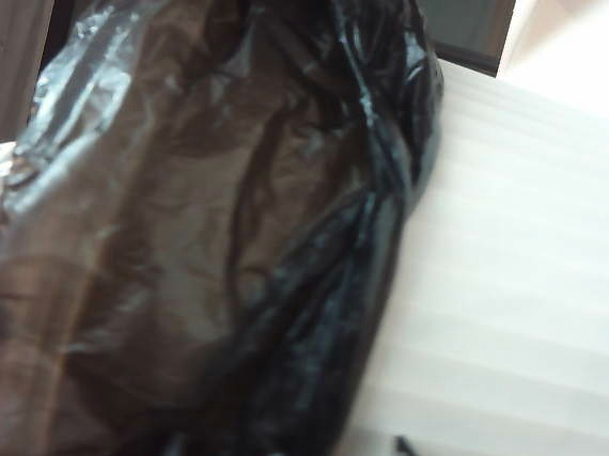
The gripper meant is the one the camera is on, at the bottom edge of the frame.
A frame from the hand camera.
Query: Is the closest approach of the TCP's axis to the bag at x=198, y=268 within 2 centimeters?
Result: No.
